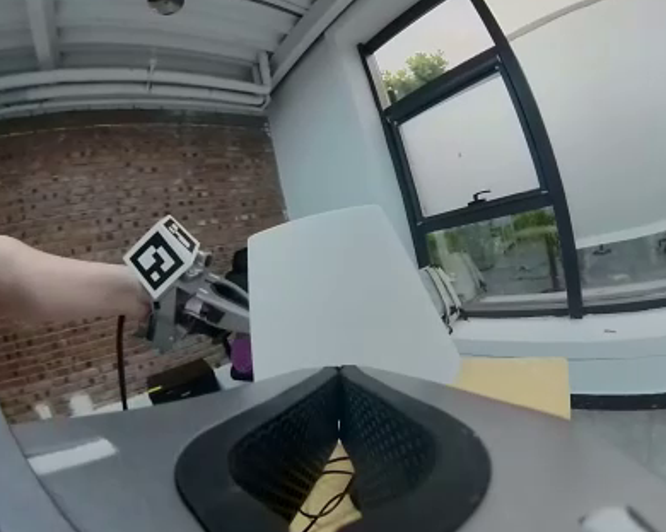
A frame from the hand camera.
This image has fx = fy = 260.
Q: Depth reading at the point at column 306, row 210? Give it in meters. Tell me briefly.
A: It's roughly 2.18 metres from the lens.
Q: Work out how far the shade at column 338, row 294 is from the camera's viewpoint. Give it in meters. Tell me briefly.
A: It's roughly 0.19 metres from the lens.
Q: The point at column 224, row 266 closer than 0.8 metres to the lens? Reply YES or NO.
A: NO.
